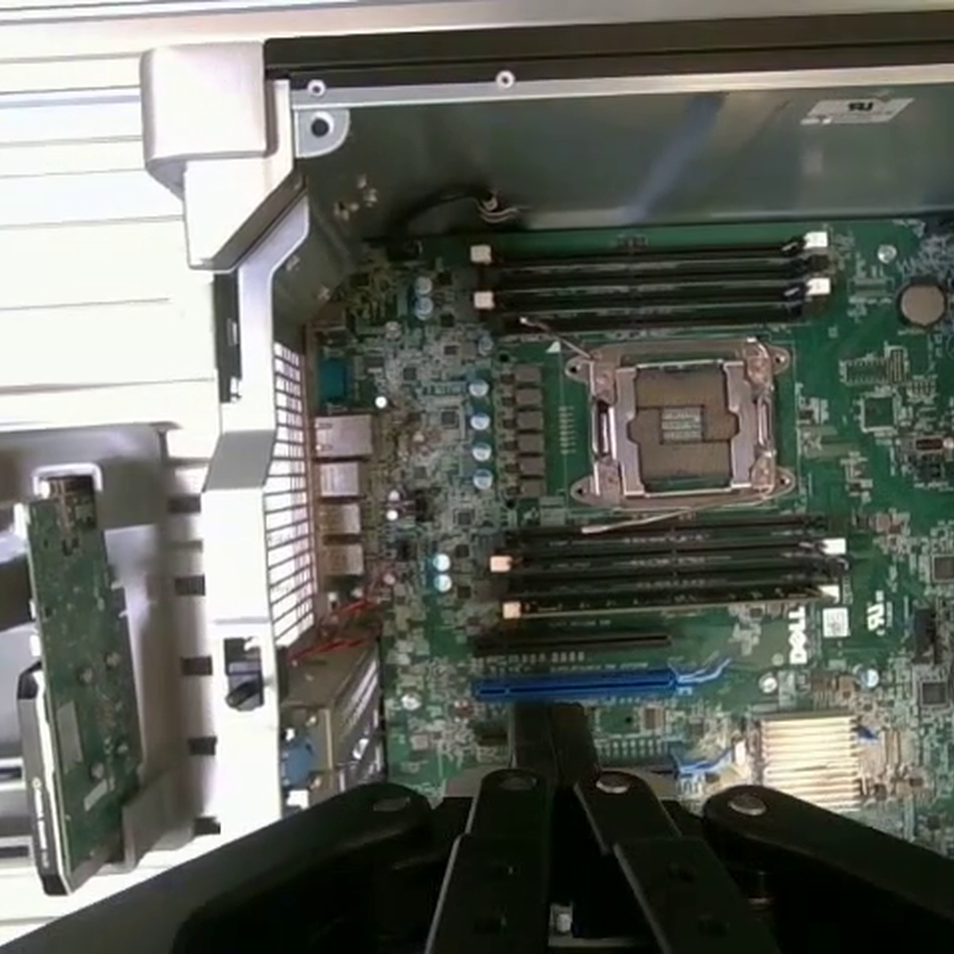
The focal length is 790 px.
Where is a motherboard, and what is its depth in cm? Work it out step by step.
Position in the image: (660, 477)
Edge pixels: (650, 229), (657, 772)
Apparent size = √((657 − 650)² + (772 − 229)²) = 543 px
Actual size ≈ 24.7 cm
Distance = focal length × actual size ÷ apparent size = 790 × 24.7 ÷ 543 = 35.9 cm
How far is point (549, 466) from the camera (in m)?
0.355
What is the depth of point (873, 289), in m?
0.355
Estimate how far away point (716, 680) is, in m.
0.360
